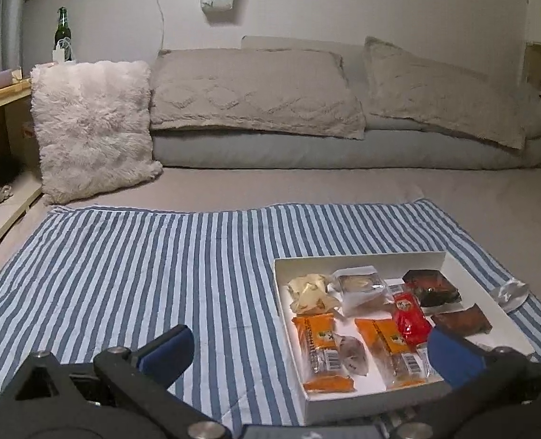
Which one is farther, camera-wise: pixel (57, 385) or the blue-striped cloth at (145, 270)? The blue-striped cloth at (145, 270) lies farther out.
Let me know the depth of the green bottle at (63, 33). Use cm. It's 105.4 centimetres away.
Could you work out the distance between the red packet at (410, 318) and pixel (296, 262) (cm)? Roughly 19.7 centimetres.
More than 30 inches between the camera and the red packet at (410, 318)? no
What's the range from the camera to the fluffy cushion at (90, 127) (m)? The fluffy cushion at (90, 127) sits about 0.783 metres away.
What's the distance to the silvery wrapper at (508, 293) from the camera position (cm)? It's roughly 49.4 centimetres from the lens.
